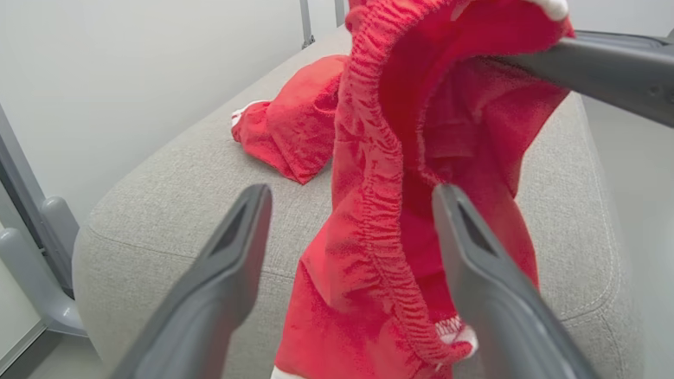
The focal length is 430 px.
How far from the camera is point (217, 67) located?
1.03m

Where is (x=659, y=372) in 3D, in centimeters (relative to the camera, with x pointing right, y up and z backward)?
(45.3, -25.9, -56.2)

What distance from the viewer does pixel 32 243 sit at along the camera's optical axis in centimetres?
67.2

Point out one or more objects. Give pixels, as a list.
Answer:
- hanging cloth [401, 215]

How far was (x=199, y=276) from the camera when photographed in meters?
0.08

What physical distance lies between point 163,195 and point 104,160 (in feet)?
1.34

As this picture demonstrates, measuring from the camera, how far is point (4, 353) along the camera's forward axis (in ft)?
2.10

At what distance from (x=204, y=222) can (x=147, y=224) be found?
0.209 ft

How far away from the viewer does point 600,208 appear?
37.1 cm

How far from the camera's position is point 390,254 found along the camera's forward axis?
135 mm

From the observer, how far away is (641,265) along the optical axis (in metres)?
0.71

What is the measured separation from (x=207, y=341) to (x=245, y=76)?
1.15 meters

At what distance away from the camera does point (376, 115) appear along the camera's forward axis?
12.0 cm

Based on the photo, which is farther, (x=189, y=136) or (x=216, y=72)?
(x=216, y=72)

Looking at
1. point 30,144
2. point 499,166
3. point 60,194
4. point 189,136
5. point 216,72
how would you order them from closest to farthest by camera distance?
point 499,166
point 189,136
point 30,144
point 60,194
point 216,72

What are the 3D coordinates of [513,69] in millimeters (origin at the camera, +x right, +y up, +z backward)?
(68, 46, -154)

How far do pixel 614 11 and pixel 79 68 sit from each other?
1265 mm

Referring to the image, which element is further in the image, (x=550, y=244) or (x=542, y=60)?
(x=550, y=244)
